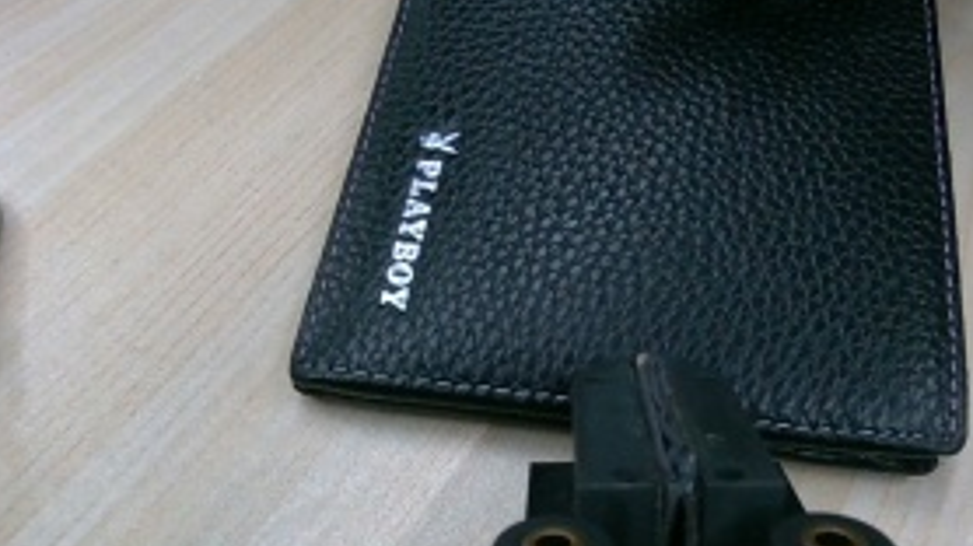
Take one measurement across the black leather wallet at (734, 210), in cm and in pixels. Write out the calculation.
Physical size ≈ 10.0 cm
Edge pixels: (337, 210), (950, 210)
Size in pixels = 950 - 337 = 613 px
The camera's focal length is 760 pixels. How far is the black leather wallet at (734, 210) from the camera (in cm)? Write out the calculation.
Distance = focal length × physical size / size in pixels = 760 × 10.0 / 613 = 12.4 cm
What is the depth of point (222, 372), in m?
0.119
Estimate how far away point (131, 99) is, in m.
0.147
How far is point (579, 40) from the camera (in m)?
0.138
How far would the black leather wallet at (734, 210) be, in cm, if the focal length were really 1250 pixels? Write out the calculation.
Distance = focal length × physical size / size in pixels = 1250 × 10.0 / 613 = 20.4 cm
